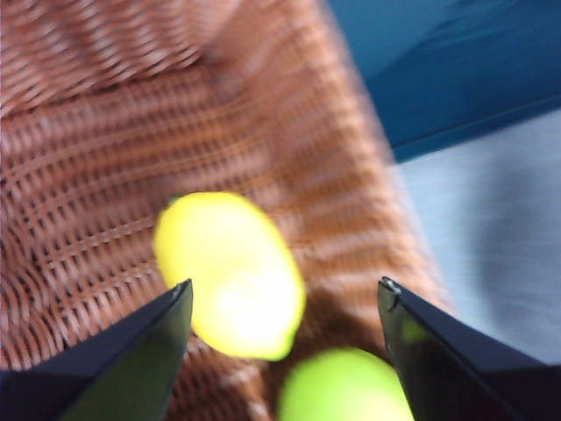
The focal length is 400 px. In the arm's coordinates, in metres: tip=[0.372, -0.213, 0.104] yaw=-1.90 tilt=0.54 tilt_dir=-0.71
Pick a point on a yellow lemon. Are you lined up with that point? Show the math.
Yellow lemon: at (231, 275)
Going straight down, the gripper lands at: (270, 286)
Error right in the picture ≈ -0.016 m
Error up in the picture ≈ 0.005 m
Picture right, in the arm's axes = (cos(yaw), sin(yaw)) = (cos(-1.90), sin(-1.90)) = (-0.323, -0.946)
Picture up, in the arm's axes = (-sin(yaw), cos(yaw)) = (0.946, -0.323)
Move = error right * picture right + error up * picture up = -0.016 * (-0.323, -0.946) + 0.005 * (0.946, -0.323) = (0.010, 0.014) m
Target = tip + move = (0.372, -0.213) + (0.010, 0.014) = (0.382, -0.199) m
Length of the move = sqrt(0.010^2 + 0.014^2) = 0.017 m
Lined up (within 0.02 m)? 0.017 < 0.02, so yes
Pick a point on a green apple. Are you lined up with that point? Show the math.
Green apple: at (346, 387)
Going straight down, the gripper lands at: (270, 286)
Error right in the picture ≈ 0.032 m
Error up in the picture ≈ -0.040 m
Picture right, in the arm's axes = (cos(yaw), sin(yaw)) = (cos(-1.90), sin(-1.90)) = (-0.323, -0.946)
Picture up, in the arm's axes = (-sin(yaw), cos(yaw)) = (0.946, -0.323)
Move = error right * picture right + error up * picture up = 0.032 * (-0.323, -0.946) + (-0.040) * (0.946, -0.323) = (-0.048, -0.017) m
Target = tip + move = (0.372, -0.213) + (-0.048, -0.017) = (0.324, -0.230) m
Length of the move = sqrt((-0.048)^2 + (-0.017)^2) = 0.051 m
Lined up (within 0.02 m)? 0.051 >= 0.02, so no
